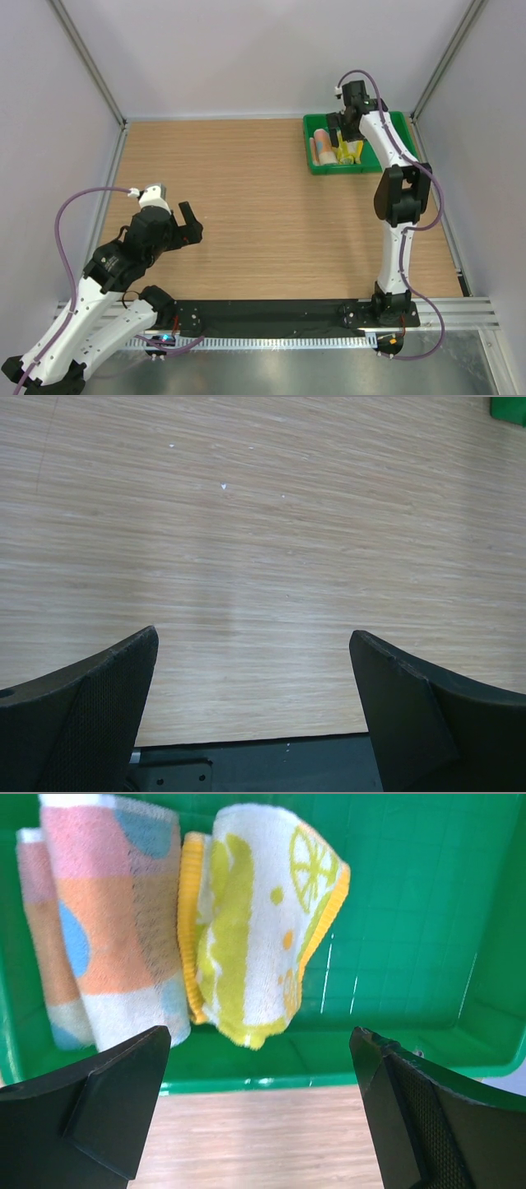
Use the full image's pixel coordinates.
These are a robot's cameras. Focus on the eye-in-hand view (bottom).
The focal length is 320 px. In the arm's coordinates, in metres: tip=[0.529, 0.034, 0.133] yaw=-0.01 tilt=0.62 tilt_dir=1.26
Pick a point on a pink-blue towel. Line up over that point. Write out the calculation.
Pink-blue towel: at (116, 917)
Going straight down, the gripper lands at: (244, 1002)
Error right in the image ≈ -0.065 m
Error up in the image ≈ 0.049 m
Image right, in the arm's axes = (cos(yaw), sin(yaw)) = (cos(-0.01), sin(-0.01)) = (1.000, -0.010)
Image up, in the arm's axes = (-sin(yaw), cos(yaw)) = (0.010, 1.000)
Move = error right · image right + error up · image up = -0.065 · (1.000, -0.010) + 0.049 · (0.010, 1.000) = (-0.065, 0.050) m
Target = tip + move = (0.529, 0.034) + (-0.065, 0.050) = (0.464, 0.084) m
Length of the move = √((-0.065)² + 0.050²) = 0.082 m
Lined up before moving (within 0.02 m)? 0.082 ≥ 0.02, so no
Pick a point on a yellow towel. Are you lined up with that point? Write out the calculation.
Yellow towel: at (256, 917)
Going straight down, the gripper lands at: (244, 1002)
Error right in the image ≈ 0.007 m
Error up in the image ≈ 0.048 m
Image right, in the arm's axes = (cos(yaw), sin(yaw)) = (cos(-0.01), sin(-0.01)) = (1.000, -0.010)
Image up, in the arm's axes = (-sin(yaw), cos(yaw)) = (0.010, 1.000)
Move = error right · image right + error up · image up = 0.007 · (1.000, -0.010) + 0.048 · (0.010, 1.000) = (0.007, 0.048) m
Target = tip + move = (0.529, 0.034) + (0.007, 0.048) = (0.536, 0.082) m
Length of the move = √(0.007² + 0.048²) = 0.049 m
Lined up (within 0.02 m)? 0.049 ≥ 0.02, so no
